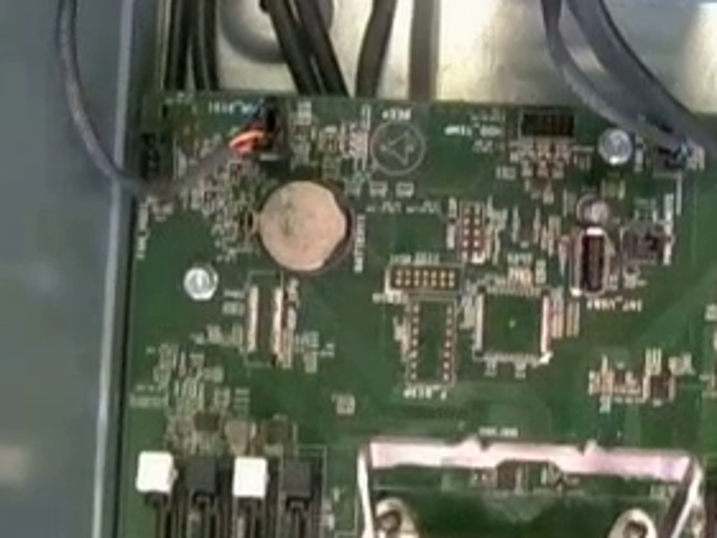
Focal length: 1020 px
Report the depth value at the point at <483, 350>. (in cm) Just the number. 23.3
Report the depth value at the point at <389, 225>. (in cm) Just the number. 23.5
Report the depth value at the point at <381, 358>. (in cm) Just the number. 23.6
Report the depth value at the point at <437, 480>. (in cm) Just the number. 23.5
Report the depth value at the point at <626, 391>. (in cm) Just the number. 23.0
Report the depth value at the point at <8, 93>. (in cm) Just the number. 18.0
